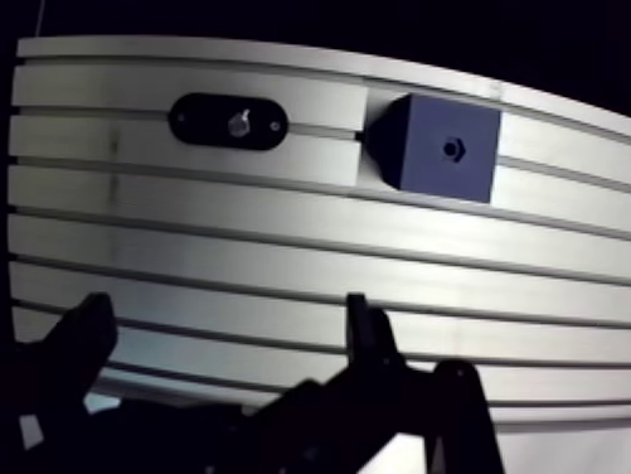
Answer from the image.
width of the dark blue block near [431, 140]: 2.8 inches.
